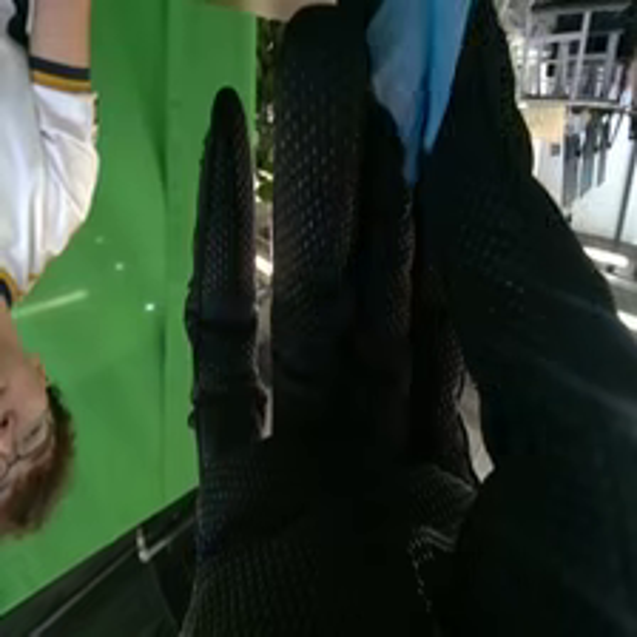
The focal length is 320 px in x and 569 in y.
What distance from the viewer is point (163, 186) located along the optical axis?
46.32 inches

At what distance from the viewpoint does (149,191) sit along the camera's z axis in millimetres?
1147

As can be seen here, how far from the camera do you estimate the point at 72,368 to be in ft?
3.490
